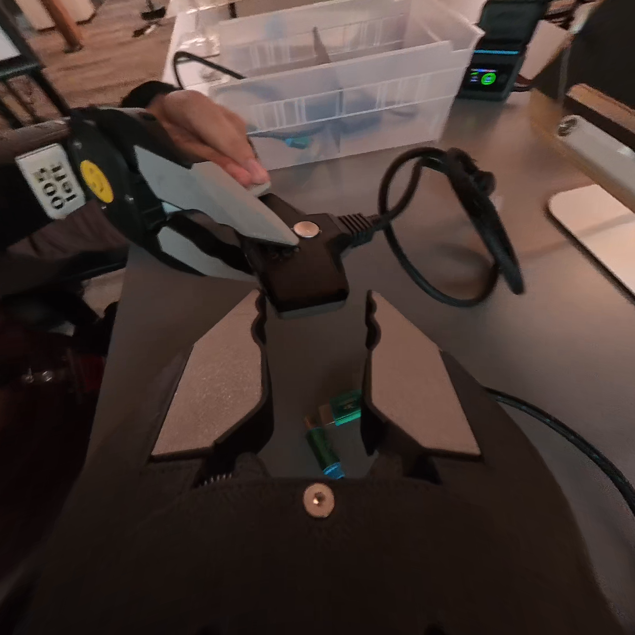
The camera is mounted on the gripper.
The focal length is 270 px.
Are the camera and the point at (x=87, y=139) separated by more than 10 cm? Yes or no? Yes.
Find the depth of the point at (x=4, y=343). 28.2 cm.
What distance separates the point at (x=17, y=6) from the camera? 346.4 cm.
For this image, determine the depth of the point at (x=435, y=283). 24.8 cm.
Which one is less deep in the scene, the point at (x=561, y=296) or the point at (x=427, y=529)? The point at (x=427, y=529).
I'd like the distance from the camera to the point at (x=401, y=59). 26.9 cm.
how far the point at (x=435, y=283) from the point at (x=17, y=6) 652.8 cm.
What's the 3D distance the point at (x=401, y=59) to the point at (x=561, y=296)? 27.6 cm.
